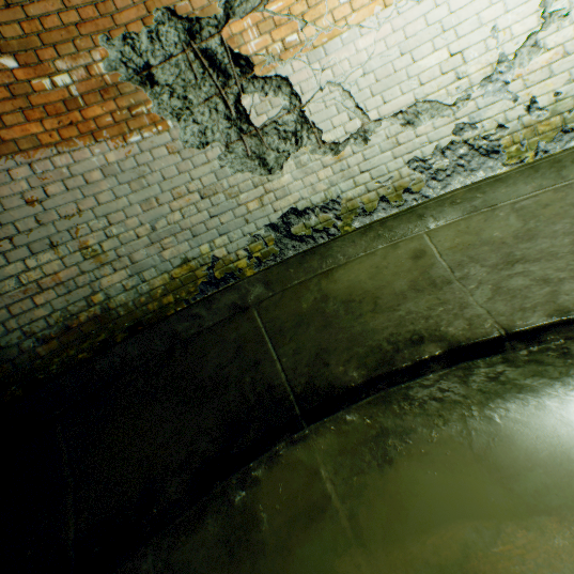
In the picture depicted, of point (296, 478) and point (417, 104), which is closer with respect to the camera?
point (296, 478)

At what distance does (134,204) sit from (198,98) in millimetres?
1082

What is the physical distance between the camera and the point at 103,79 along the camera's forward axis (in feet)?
9.22

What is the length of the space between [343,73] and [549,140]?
1.76 meters

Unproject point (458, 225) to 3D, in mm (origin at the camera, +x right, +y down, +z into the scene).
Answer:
(1467, -535, 2823)

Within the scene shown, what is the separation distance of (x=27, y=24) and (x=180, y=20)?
3.61ft

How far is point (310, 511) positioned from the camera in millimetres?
1515

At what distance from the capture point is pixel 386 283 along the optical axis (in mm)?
2796

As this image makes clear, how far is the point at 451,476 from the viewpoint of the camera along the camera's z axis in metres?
1.36

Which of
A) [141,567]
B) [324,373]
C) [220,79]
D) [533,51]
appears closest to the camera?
[141,567]

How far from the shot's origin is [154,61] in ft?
9.37

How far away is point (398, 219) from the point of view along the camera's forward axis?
3.05 m

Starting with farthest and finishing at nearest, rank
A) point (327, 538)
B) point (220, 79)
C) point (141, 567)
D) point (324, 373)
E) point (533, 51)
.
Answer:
point (220, 79), point (533, 51), point (324, 373), point (141, 567), point (327, 538)

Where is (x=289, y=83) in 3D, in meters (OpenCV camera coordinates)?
(0.03, -1.79, 2.92)

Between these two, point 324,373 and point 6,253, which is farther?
point 6,253

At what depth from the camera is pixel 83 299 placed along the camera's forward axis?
2941mm

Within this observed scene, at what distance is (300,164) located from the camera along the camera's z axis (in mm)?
3122

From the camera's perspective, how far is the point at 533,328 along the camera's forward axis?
5.76 ft

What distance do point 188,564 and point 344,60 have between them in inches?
137

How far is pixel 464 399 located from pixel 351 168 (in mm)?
2198

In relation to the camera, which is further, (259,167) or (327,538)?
(259,167)

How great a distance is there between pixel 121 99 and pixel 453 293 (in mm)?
3068

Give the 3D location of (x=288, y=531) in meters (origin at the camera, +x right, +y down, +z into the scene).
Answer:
(0.01, 1.02, 1.48)
